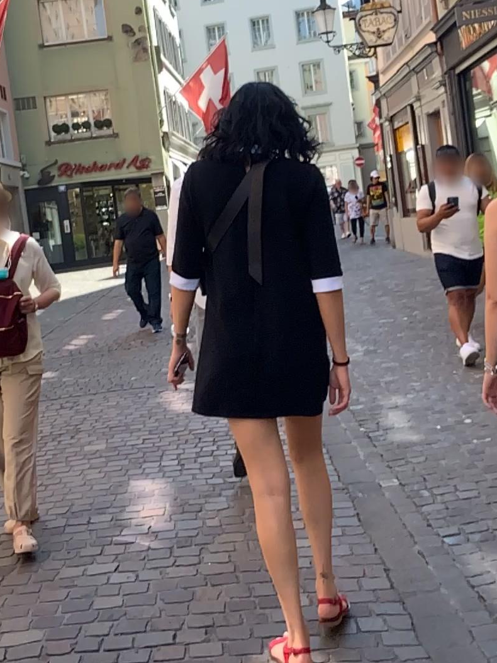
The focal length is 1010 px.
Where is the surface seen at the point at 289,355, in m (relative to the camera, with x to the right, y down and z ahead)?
(0.12, 0.07, 2.89)

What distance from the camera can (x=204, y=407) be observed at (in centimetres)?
293

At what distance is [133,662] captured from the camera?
3074 mm

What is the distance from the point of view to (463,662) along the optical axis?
2.96 m

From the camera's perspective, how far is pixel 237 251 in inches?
113

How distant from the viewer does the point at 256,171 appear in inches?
112

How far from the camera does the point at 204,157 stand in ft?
9.69

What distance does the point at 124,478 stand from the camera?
5.05 meters

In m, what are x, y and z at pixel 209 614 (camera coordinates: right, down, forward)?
(-0.13, 0.92, 3.38)

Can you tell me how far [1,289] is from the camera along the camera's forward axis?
419 centimetres

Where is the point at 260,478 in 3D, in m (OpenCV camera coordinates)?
(0.04, 0.42, 2.98)

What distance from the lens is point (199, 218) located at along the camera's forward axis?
300cm
